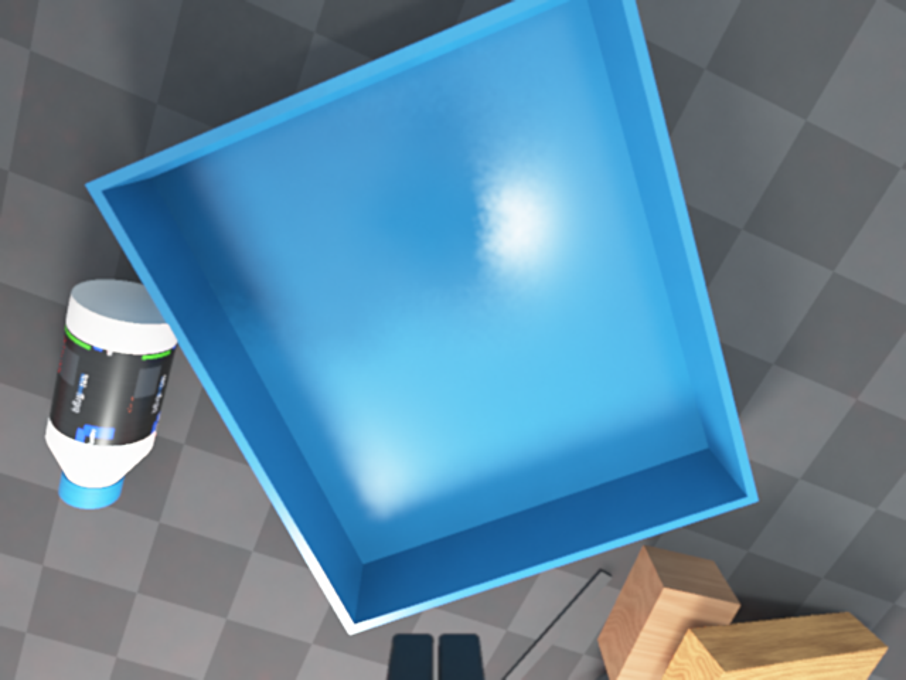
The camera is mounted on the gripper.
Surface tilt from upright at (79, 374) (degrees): 74 deg
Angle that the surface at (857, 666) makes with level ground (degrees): 19 deg
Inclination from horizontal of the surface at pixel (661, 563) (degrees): 90 deg
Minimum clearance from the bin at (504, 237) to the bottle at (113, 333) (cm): 0.7 centimetres
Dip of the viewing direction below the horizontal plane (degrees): 69 deg
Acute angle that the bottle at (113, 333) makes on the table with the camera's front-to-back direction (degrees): 25 deg
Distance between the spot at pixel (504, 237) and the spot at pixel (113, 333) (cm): 19.2 centimetres
